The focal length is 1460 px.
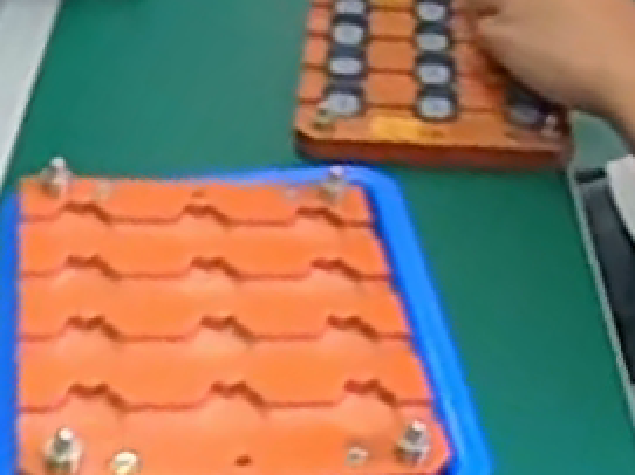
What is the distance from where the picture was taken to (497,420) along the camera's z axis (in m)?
0.771

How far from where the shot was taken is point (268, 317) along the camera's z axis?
0.583 m

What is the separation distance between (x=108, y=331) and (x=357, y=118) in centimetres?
26.3

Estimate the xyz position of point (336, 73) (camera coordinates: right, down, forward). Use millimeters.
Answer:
(11, -93, 827)

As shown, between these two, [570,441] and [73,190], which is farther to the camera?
[570,441]

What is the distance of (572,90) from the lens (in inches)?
28.95

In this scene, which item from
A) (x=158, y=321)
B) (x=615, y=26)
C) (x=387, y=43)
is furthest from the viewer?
(x=387, y=43)

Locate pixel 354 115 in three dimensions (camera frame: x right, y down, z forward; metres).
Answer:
(0.020, -0.066, 0.790)

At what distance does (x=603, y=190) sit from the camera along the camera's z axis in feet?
3.100

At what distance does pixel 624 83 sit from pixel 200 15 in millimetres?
403

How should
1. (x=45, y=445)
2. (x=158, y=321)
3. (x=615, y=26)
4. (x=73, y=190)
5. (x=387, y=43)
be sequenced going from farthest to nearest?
(x=387, y=43)
(x=615, y=26)
(x=73, y=190)
(x=158, y=321)
(x=45, y=445)

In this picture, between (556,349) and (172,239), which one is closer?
(172,239)

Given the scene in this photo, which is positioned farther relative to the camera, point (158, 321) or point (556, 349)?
point (556, 349)

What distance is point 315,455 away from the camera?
20.32 inches

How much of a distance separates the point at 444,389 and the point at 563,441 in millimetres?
246

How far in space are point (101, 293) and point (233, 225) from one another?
7.5 cm

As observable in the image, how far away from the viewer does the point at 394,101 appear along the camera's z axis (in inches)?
31.73

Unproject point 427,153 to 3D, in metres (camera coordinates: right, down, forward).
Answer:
(0.058, -0.045, 0.768)

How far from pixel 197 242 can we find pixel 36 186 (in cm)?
7.3

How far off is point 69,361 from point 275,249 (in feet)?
0.370

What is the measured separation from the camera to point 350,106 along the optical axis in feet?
2.631

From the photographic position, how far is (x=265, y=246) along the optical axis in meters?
0.622

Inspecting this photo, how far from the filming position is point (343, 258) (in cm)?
62.3
